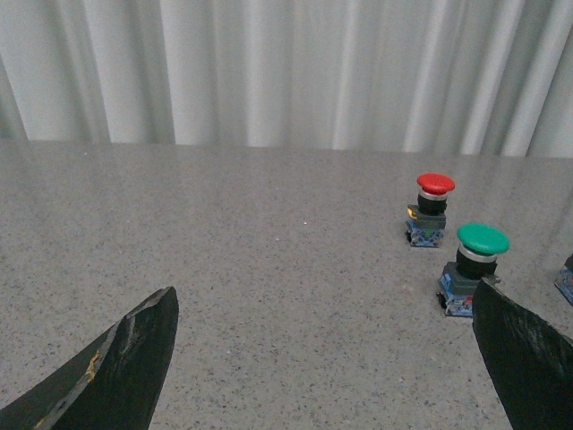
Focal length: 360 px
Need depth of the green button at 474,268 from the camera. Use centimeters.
Approximately 28 centimeters.
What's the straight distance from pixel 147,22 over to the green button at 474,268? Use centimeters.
Approximately 64 centimeters.
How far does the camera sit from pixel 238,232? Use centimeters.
Approximately 41 centimeters.
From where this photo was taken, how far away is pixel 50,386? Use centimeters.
Approximately 6 centimeters.
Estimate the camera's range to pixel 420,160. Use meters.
Approximately 0.65 meters.
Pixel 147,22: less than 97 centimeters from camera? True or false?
True.
